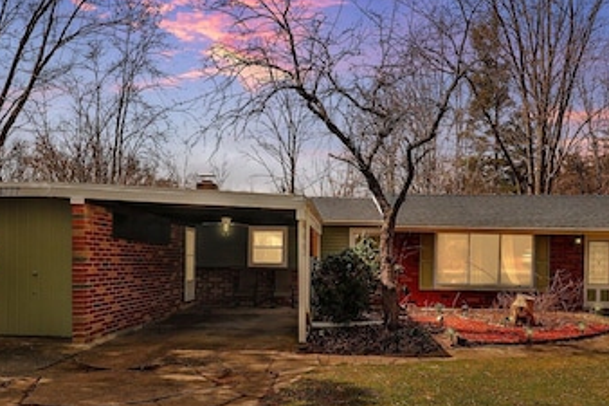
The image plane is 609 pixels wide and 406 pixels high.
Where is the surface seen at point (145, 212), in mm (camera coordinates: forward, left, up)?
(12001, 3528, -253)

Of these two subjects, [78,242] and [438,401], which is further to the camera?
[78,242]

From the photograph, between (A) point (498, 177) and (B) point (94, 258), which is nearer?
(B) point (94, 258)

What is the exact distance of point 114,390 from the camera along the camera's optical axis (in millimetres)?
6487

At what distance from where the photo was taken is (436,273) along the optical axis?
15310 millimetres

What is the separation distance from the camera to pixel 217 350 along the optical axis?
924 cm

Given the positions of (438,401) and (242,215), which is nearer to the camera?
(438,401)

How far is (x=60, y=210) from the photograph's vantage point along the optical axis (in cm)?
982

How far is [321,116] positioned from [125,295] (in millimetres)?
5569

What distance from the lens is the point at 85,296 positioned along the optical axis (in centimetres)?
961

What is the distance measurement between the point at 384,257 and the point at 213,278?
28.5 feet

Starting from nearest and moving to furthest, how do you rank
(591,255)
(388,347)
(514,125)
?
(388,347) < (591,255) < (514,125)

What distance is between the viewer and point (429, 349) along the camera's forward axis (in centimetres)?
940

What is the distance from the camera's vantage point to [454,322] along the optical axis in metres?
12.4

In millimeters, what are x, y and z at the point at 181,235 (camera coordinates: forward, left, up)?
(16005, 3667, -1030)

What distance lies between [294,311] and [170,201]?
7300 millimetres

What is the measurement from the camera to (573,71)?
26517mm

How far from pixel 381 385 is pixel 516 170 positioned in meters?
24.5

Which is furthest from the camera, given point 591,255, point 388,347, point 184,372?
point 591,255

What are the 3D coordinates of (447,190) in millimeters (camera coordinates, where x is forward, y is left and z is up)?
(30655, -8240, 611)

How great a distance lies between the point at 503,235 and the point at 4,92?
62.6 feet

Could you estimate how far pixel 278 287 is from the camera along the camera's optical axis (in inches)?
681

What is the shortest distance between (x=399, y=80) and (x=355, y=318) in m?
5.03
